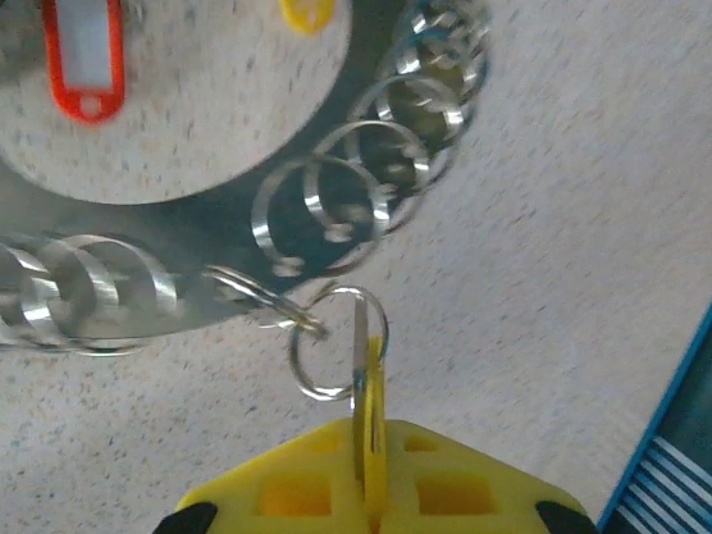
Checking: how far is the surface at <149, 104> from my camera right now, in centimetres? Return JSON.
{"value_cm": 18.2}

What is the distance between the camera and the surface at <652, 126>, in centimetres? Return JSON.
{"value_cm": 30.1}

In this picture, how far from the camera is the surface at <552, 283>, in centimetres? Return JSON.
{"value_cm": 32.9}

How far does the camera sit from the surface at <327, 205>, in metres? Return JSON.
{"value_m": 0.221}

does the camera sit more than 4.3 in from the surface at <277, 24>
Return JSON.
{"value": true}

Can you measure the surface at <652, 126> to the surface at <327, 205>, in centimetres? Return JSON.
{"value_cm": 21.9}

